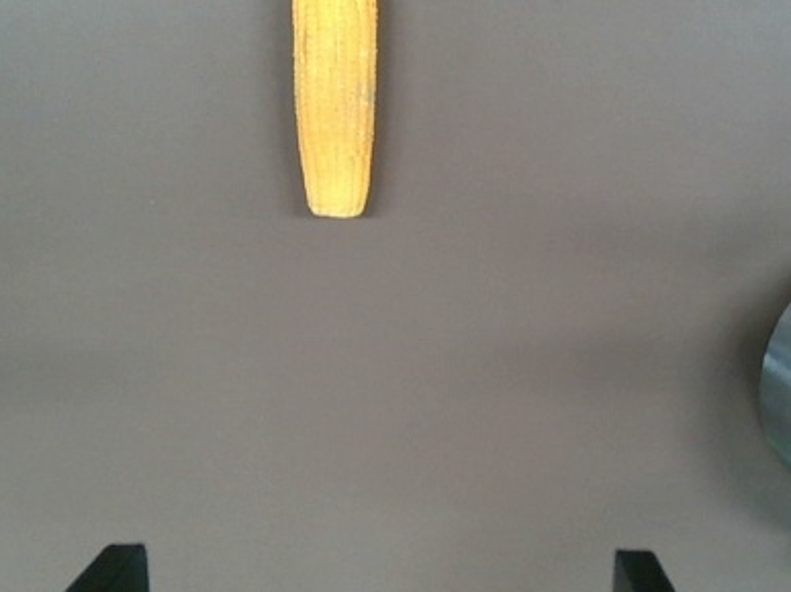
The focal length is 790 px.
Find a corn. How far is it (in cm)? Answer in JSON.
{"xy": [334, 7], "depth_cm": 45.9}
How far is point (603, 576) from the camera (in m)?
0.635
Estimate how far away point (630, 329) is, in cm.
57.5
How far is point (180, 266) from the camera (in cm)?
54.4
